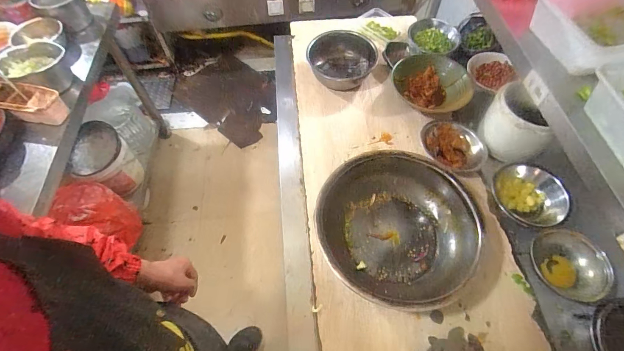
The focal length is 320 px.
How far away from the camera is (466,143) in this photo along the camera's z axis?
0.850 meters

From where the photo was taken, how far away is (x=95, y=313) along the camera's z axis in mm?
267

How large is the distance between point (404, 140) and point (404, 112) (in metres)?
0.106

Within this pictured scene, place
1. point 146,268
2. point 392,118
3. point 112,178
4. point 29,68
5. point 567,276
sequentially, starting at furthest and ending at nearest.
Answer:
point 112,178, point 29,68, point 392,118, point 567,276, point 146,268

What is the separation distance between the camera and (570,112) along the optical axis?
0.613m

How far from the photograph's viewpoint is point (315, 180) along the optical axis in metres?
0.838

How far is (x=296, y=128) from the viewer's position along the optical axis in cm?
91.9

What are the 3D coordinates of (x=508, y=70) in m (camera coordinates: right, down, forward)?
(0.618, -0.331, 1.020)

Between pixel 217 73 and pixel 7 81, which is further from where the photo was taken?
pixel 217 73

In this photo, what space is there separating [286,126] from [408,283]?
52.5 centimetres

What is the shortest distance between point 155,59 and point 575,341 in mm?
2240

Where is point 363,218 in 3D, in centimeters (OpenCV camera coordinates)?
(12.2, 10.3, 76.5)

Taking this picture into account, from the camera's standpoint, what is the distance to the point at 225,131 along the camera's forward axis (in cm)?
193.8

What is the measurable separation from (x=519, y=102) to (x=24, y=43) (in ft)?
4.993

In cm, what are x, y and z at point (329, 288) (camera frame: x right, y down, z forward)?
(3.6, 23.6, 68.0)

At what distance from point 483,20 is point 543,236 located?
796mm

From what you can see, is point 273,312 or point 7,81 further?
point 273,312

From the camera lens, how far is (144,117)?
65.53 inches

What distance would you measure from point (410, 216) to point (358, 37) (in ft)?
1.829

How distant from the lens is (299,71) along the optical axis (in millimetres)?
1046

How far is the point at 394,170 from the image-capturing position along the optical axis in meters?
0.771

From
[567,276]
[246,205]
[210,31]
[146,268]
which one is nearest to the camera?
[146,268]

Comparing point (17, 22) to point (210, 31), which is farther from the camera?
point (210, 31)
